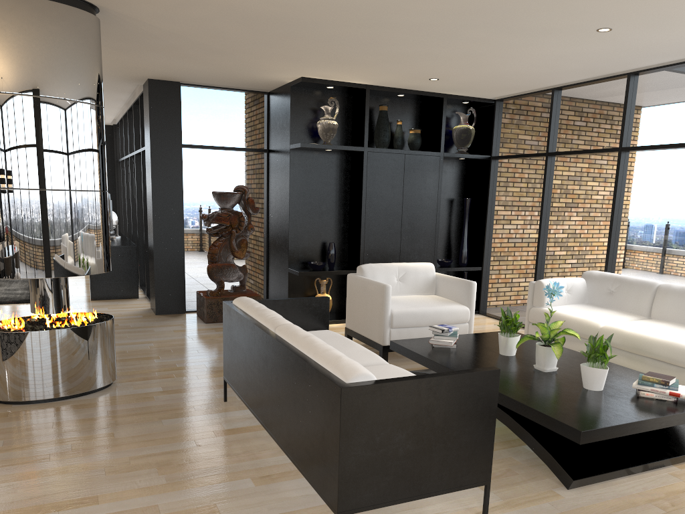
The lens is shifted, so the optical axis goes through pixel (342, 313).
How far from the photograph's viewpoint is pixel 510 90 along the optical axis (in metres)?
6.71

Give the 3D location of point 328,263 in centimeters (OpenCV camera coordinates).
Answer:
(-17, -60, 710)

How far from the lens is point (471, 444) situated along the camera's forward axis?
274 centimetres

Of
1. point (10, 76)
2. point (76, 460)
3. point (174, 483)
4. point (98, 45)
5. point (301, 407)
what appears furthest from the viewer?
point (98, 45)

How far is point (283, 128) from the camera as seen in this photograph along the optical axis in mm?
6904

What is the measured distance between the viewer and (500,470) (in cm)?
336

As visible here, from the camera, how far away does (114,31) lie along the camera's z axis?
186 inches

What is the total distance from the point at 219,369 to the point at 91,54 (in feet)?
8.48

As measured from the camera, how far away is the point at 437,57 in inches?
207

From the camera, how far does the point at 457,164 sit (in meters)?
7.74

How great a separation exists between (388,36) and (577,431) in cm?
329

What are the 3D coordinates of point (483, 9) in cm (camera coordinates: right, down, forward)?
(93, -200, 388)

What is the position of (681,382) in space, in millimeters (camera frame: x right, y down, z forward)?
(2493, 505, 4336)

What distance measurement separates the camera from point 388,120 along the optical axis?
721 cm

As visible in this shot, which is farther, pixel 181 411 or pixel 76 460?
pixel 181 411

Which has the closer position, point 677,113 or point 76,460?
point 76,460

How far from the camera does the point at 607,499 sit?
121 inches

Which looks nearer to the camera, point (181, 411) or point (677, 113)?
point (181, 411)

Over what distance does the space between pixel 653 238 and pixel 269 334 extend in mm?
4127

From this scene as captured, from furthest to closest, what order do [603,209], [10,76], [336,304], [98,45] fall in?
[336,304], [603,209], [98,45], [10,76]

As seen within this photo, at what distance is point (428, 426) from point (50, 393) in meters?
2.91

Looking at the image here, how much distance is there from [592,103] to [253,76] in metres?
3.57

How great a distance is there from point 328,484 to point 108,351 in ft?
8.60
